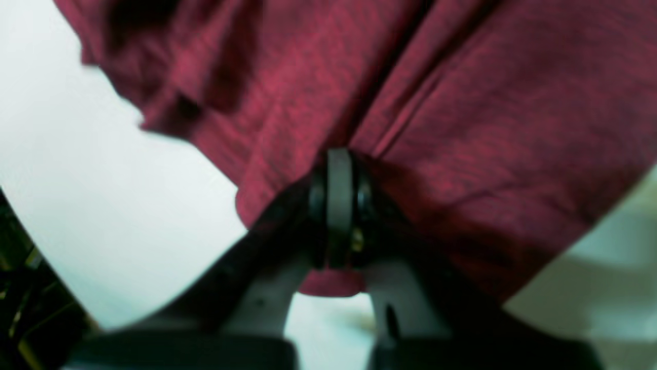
What distance is the point at 251,349 from the camera at? (in millimeters) Roughly is fine. Digits only.
40
What distance separates the point at 368,185 from the camera? (in millimeters) Roughly is fine. Digits only.
93
Tell me the distance from the viewpoint to the point at 233,267. (in millimeters) Roughly is fine. Digits only.
63
Determine the distance from the point at 257,252 to the point at 233,267. (in millimeters) Roughly is fine. Digits only.
7
Does the point at 212,289 sit beyond the 100mm mark from the camera?
No
